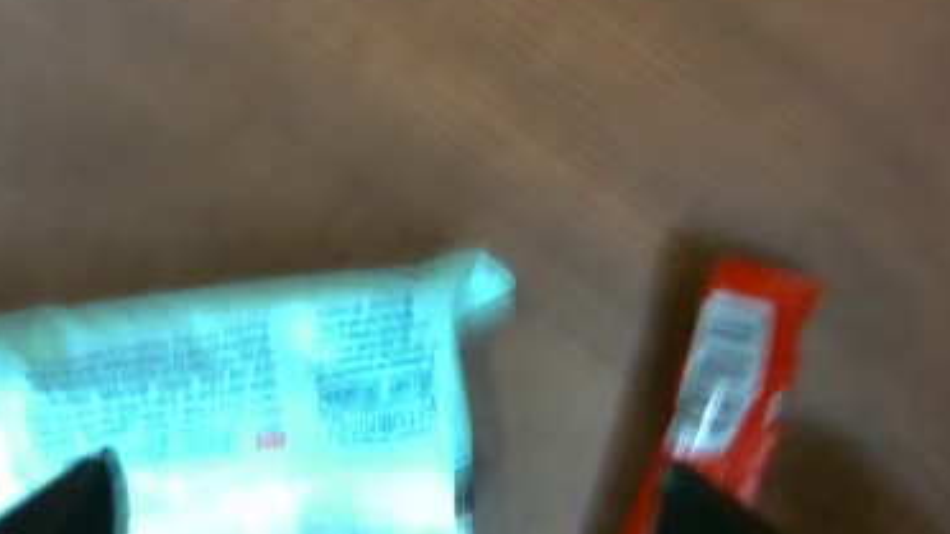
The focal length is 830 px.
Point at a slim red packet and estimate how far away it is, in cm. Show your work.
Location: (759, 300)
Edge pixels: (657, 453), (757, 489)
Size in the image = √((757 − 657)² + (489 − 453)²) = 106 px
Physical size ≈ 2.4 cm
Distance = focal length × physical size ÷ size in the image = 830 × 2.4 ÷ 106 = 18.8 cm
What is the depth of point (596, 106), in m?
0.170
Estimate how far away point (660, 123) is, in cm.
17.2
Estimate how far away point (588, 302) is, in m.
0.177
